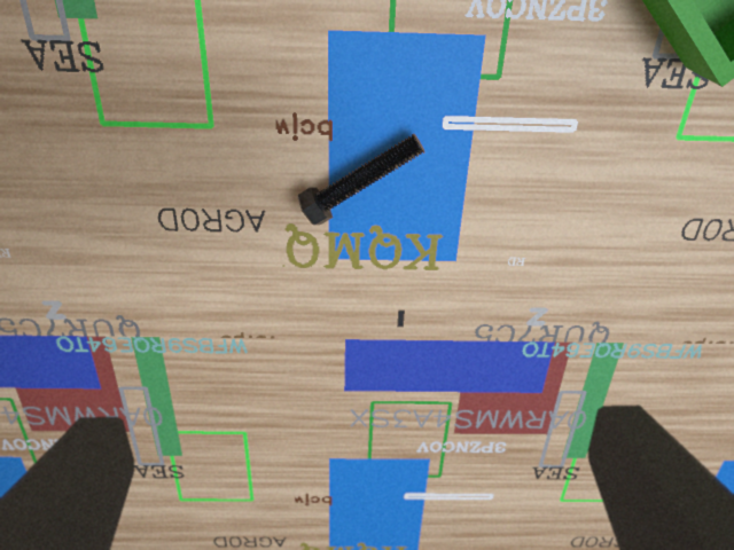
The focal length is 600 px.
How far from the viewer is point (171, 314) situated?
0.25 metres

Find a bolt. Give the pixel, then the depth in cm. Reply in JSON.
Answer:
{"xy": [357, 180], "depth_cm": 20.8}

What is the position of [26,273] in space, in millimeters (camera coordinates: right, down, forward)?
(-134, -1, 236)

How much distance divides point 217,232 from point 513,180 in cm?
11.2

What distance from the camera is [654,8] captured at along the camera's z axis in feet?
0.60

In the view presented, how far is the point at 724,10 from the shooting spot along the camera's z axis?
0.613ft

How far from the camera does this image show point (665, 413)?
285 mm

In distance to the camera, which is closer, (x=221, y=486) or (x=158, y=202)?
(x=158, y=202)

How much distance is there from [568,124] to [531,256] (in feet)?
0.17

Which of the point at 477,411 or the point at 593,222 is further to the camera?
the point at 477,411

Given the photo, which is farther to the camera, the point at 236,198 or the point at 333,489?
the point at 333,489

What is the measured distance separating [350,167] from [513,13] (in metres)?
0.07

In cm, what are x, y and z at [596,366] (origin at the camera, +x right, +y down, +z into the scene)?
(10.3, 4.1, 26.9)

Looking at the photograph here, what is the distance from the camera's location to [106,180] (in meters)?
0.22

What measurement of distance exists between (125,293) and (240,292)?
0.151 feet

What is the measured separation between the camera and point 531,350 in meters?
0.26

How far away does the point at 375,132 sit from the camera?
208 millimetres

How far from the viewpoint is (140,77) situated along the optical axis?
0.646 ft
